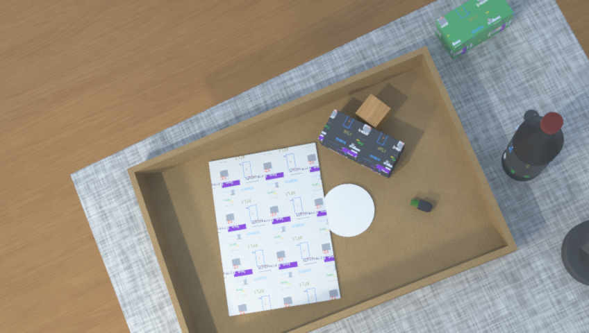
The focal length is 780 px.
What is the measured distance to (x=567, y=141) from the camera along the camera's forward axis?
1.44 metres

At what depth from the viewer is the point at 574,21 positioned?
2273 mm

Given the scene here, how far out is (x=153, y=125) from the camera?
239.0 cm

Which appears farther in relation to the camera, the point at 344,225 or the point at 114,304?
the point at 114,304

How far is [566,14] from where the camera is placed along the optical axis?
2.28m

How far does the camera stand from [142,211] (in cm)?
144.3

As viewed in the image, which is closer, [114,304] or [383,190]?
[383,190]

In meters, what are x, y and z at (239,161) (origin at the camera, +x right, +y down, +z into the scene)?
(-0.105, -0.010, 1.506)

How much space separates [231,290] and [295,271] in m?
0.12

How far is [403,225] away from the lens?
1.44m

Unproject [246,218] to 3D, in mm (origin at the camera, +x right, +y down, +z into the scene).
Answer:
(-92, 100, 1483)

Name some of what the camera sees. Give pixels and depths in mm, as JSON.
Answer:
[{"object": "coaster", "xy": [349, 209], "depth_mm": 1459}, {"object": "box", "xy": [361, 143], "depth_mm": 1430}, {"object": "plug", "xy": [421, 205], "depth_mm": 1432}]

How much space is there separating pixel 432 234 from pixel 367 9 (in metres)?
1.11

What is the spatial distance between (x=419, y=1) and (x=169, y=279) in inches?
51.81

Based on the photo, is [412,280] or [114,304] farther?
[114,304]

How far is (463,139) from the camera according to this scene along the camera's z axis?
1386 mm

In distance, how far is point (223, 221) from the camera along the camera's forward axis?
148.8 centimetres

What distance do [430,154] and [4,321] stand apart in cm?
150.5
